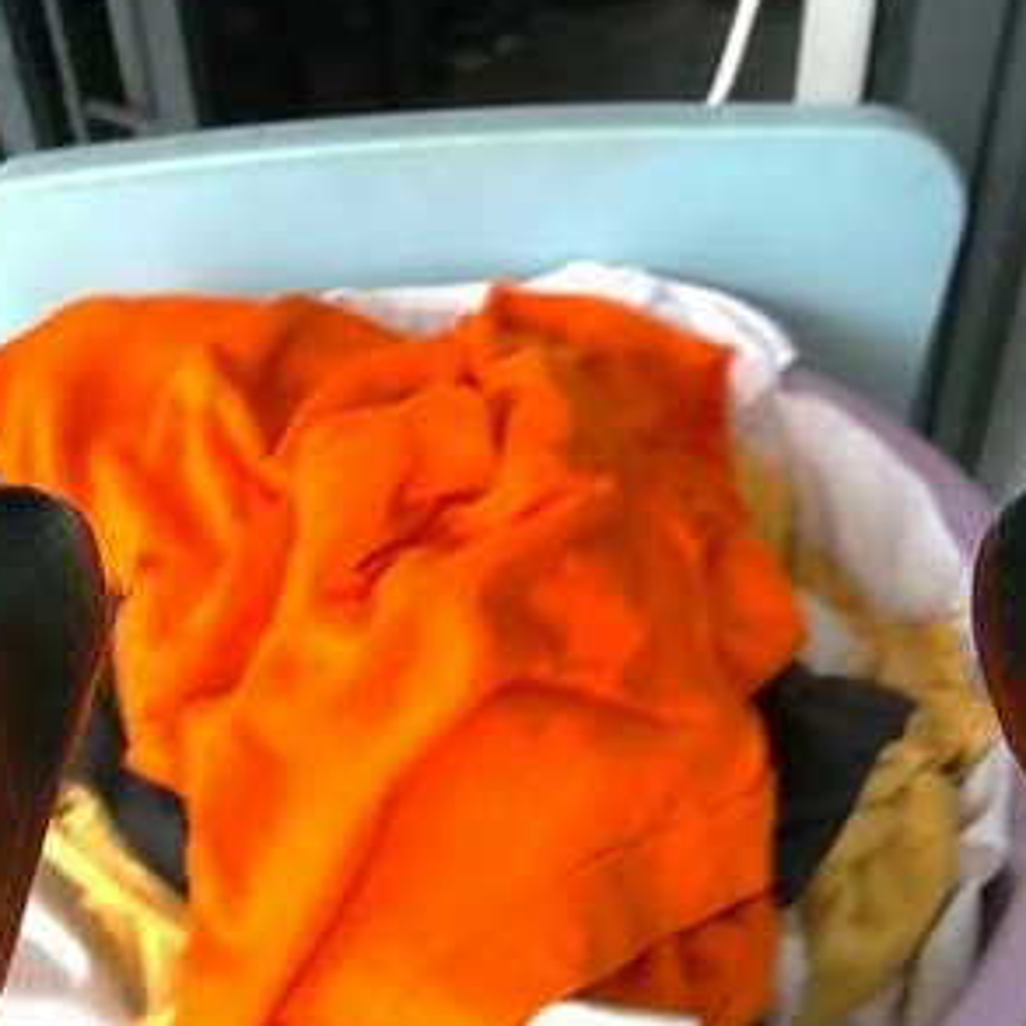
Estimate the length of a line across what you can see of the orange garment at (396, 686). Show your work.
True size ~ 16.4 cm
Opposite edges: (138, 768), (779, 567)
Size in pixels = sqrt((779 - 138)**2 + (768 - 567)**2) = 672 px
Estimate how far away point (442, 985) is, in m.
0.27
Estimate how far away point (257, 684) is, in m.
0.30
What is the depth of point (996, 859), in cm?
35.9
